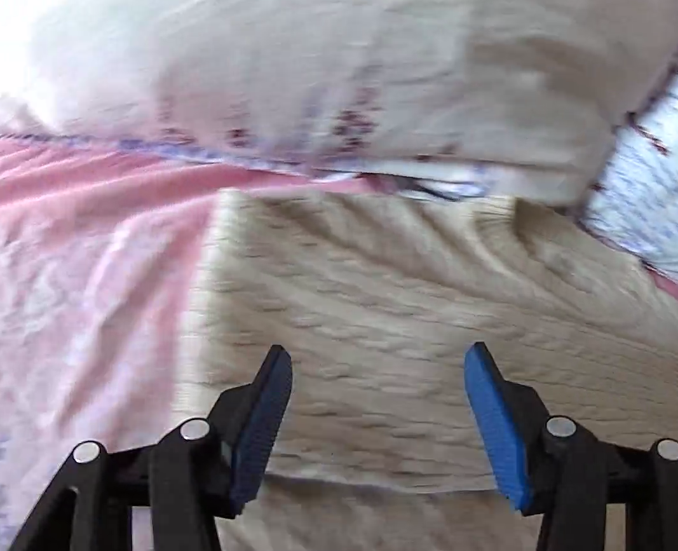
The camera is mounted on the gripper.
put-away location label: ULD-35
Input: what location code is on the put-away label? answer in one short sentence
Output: the put-away location is ULD-35.
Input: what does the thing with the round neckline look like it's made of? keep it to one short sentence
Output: it looks like a soft knitted yarn, maybe wool or cotton.
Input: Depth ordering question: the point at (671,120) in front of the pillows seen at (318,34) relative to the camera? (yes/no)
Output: no
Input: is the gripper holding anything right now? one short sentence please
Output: no, its fingers are open and it doesn't seem to be holding anything.
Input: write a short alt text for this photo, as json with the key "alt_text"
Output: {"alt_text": "a beige cable-knit sweater lying on a pink bed below a pale pillow, seen between two blue-padded gripper fingers"}
